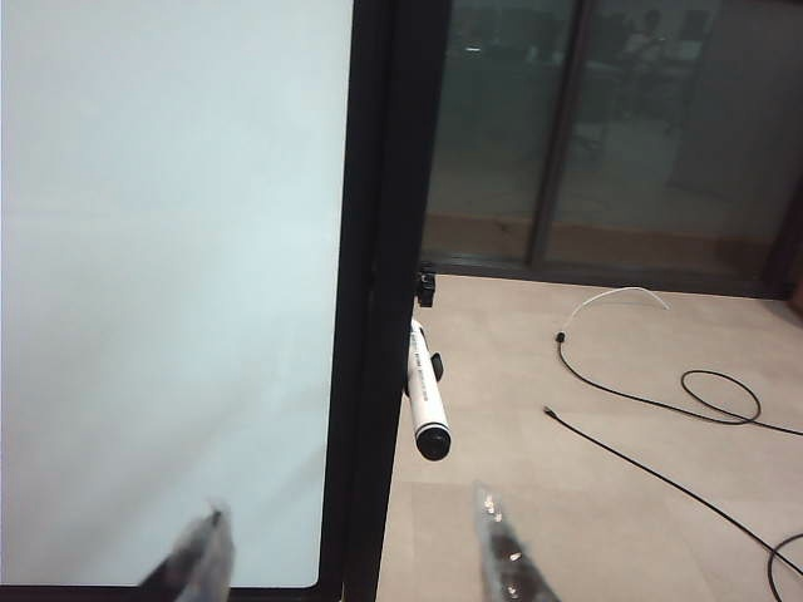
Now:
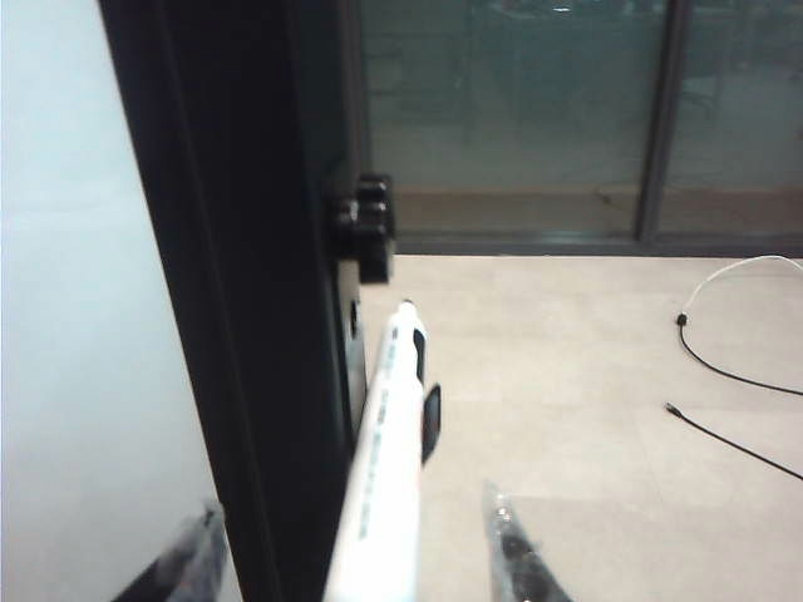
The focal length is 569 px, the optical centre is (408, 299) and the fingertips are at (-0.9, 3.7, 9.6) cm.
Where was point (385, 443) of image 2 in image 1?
[424, 373]
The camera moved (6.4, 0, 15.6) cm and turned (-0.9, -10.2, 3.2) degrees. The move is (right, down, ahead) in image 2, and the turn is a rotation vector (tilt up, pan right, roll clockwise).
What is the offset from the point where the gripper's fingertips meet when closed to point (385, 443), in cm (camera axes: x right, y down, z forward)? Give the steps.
Same point in image 1: (424, 373)
Lens distortion: small
Corrected for the turn = (424, 373) rotated by (0.9, 10.2, -3.2) degrees = (531, 362)
Disparity in x = 531 - 385 = 146 px
Pixels from centre = 531 - 408 = 123 px
Depth = (focal length * move right - pixels from centre * move ahead) / disparity = (569 * 6.4 - 123 * 15.6) / 146 = (3641.6 - 1918.8) / 146 = 1722.8 / 146 = 11.8 cm
Right of the camera = (x - centre x) * depth / focal length = (385 - 408) * 11.8 / 569 = -0.5 cm
Down from the camera = (y - centre y) * depth / focal length = (443 - 299) * 11.8 / 569 = 3.0 cm
From the fingertips = (right, down, depth) - fingertips = (-0.5, 3.0, 11.8) - (-0.9, 3.7, 9.6) = (0.4, -0.7, 2.2) cm
If I closed now, would that point be between the fingertips? no
